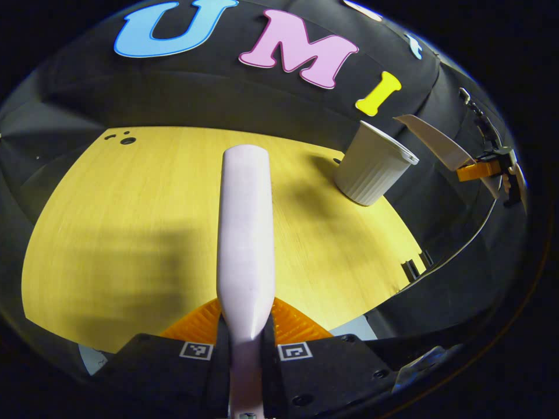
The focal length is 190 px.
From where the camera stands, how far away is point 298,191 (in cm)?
53.3

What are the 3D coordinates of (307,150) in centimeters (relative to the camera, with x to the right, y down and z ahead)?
(13.5, -30.4, 80.9)

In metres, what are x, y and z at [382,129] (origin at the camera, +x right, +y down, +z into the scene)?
(0.556, -0.460, 0.777)

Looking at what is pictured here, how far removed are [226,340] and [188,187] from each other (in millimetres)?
399

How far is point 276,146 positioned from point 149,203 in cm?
55.2

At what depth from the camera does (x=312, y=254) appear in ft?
1.260

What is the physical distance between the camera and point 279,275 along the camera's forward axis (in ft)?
1.048

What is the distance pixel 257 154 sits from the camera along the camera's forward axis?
138 mm

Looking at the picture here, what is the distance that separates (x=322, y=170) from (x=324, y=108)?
0.312 metres

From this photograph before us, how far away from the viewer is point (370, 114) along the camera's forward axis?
2.272ft

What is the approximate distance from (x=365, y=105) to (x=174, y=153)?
2.659ft

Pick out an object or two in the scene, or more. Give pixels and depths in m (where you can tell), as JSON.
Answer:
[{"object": "dustpan", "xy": [435, 142]}, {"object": "small broom", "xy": [244, 233], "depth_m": 0.110}, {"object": "white ribbed garbage bin", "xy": [372, 171], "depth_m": 0.503}, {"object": "yellow wooden desktop", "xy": [121, 233], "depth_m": 0.248}]

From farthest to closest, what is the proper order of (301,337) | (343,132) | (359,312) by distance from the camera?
(343,132) → (359,312) → (301,337)

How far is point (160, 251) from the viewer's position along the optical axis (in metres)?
0.263

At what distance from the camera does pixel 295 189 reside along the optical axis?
536mm

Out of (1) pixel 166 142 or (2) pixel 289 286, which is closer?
(2) pixel 289 286

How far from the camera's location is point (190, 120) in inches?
23.12

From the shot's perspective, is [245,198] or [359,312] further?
[359,312]
